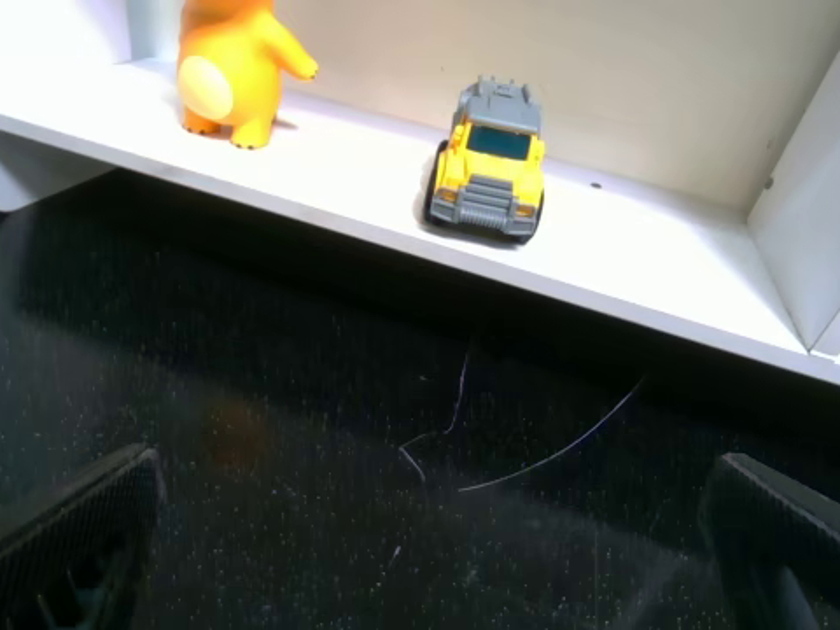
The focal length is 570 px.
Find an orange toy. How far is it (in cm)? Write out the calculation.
Pixel: (238, 44)
Opposite edges: (179, 74), (315, 74)
Apparent size = 315 - 179 = 136 px
Physical size: about 8.5 cm
Depth = focal length * physical size / apparent size = 570 * 8.5 / 136 = 35.6 cm
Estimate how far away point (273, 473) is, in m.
0.28
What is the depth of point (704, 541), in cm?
28.4
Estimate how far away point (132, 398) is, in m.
0.30
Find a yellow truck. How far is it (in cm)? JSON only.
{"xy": [487, 175], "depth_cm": 28.7}
